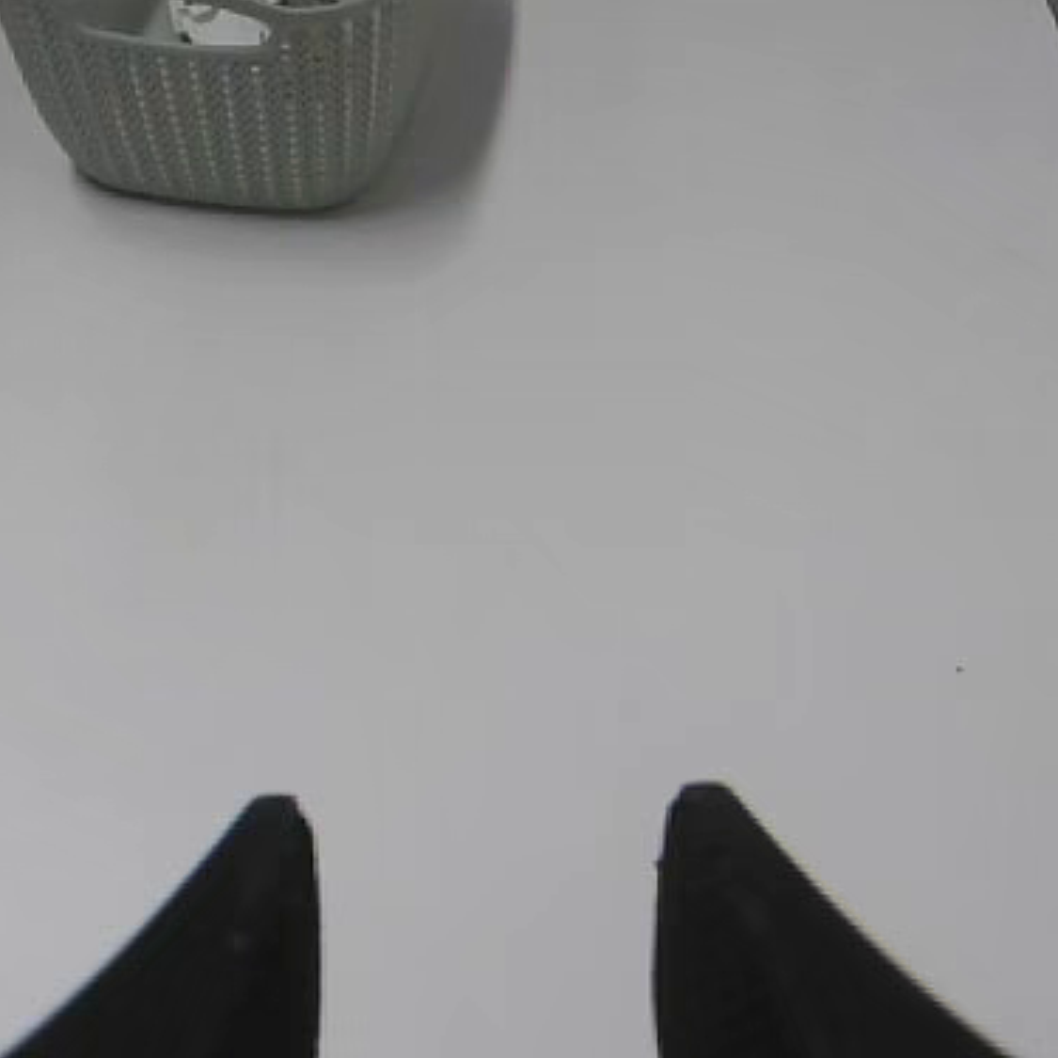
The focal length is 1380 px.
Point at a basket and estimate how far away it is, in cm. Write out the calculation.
Position in the image: (283, 117)
Opposite edges: (32, 94), (413, 94)
Size in the image = 413 - 32 = 381 px
Physical size: about 13.4 cm
Distance = focal length * physical size / size in the image = 1380 * 13.4 / 381 = 48.5 cm
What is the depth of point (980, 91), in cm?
59.6
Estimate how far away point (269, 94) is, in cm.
47.2
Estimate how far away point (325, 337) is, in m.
0.486
